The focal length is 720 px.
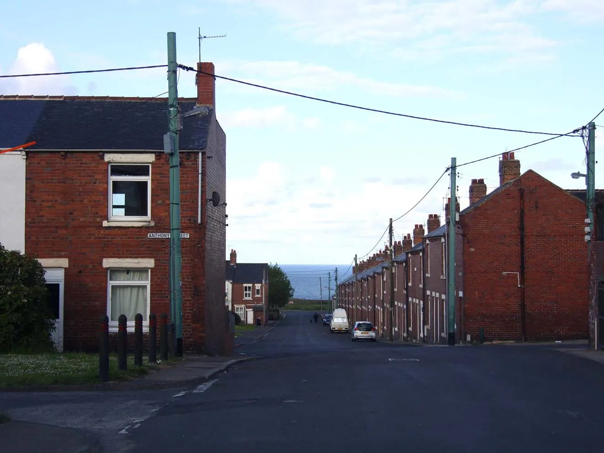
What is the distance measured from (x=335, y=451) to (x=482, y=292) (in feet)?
89.8

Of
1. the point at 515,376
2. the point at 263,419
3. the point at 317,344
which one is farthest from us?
the point at 317,344

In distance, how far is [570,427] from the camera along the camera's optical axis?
30.5 ft

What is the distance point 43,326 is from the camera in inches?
743

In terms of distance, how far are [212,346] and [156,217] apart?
4.56 m

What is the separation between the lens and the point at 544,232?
33861 mm

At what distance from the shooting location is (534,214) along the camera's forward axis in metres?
33.9

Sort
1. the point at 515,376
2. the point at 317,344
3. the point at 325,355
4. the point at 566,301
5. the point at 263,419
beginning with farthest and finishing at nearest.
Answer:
the point at 317,344, the point at 566,301, the point at 325,355, the point at 515,376, the point at 263,419

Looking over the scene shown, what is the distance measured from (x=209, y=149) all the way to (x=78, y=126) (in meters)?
4.10

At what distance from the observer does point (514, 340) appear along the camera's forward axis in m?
33.5

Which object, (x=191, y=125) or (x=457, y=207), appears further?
(x=457, y=207)

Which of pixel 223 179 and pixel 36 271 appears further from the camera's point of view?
pixel 223 179

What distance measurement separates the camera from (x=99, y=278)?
2091 centimetres

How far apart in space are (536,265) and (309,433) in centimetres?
2728

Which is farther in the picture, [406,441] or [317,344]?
[317,344]

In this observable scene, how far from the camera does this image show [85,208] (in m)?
20.9

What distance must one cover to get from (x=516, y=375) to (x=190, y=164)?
1104cm

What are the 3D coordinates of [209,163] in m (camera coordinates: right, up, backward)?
(-2.88, 1.96, -22.16)

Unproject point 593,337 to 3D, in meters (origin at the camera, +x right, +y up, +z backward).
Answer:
(9.22, -3.53, -22.68)

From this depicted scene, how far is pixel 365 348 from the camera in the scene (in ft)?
89.1

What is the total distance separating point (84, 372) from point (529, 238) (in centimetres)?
2519

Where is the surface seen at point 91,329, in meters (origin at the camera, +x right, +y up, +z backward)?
(-6.13, -3.01, -20.85)

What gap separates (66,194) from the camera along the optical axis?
20.9 meters
